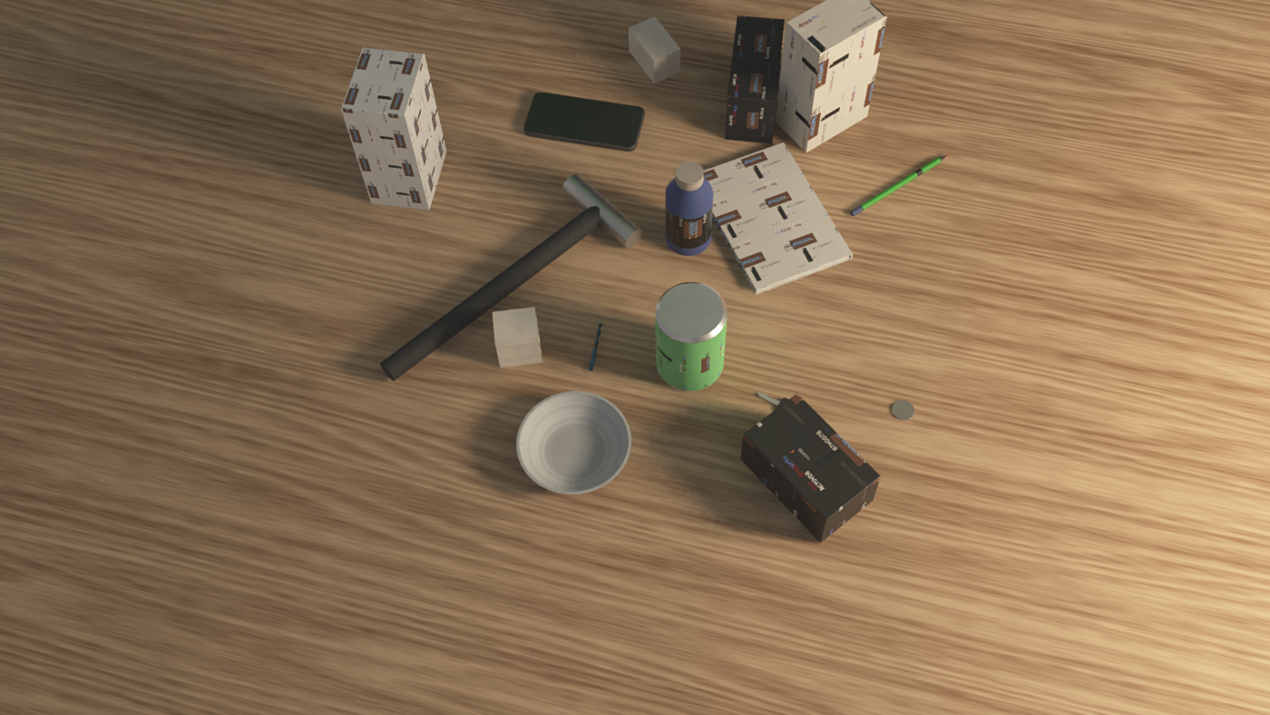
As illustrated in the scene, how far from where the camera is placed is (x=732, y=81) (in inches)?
61.05

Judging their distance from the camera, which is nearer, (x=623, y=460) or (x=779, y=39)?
(x=623, y=460)

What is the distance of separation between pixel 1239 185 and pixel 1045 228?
9.57 inches

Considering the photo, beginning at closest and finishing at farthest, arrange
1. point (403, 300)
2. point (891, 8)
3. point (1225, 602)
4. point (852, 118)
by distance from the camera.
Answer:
point (1225, 602) < point (403, 300) < point (852, 118) < point (891, 8)

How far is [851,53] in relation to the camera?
58.49 inches

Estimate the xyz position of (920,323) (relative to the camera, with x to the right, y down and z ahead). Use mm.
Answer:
(317, -38, 1469)

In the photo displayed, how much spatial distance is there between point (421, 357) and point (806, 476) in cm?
44.1

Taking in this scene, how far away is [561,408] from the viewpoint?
4.625 ft

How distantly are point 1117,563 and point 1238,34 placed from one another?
762 millimetres

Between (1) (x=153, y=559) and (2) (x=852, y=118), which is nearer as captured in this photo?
(1) (x=153, y=559)

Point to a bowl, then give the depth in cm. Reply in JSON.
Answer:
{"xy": [573, 442], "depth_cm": 140.0}

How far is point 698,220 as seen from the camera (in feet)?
4.804

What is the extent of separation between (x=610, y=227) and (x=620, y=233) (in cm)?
1.5

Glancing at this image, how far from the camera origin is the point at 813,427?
133.9cm

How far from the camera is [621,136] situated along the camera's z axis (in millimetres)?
1602

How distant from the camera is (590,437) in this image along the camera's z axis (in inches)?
55.20

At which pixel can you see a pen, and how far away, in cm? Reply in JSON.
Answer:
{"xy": [896, 186], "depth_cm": 155.7}

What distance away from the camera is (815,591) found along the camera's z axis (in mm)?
1316

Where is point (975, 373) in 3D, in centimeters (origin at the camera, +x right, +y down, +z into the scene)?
(37.0, 1.7, 143.6)
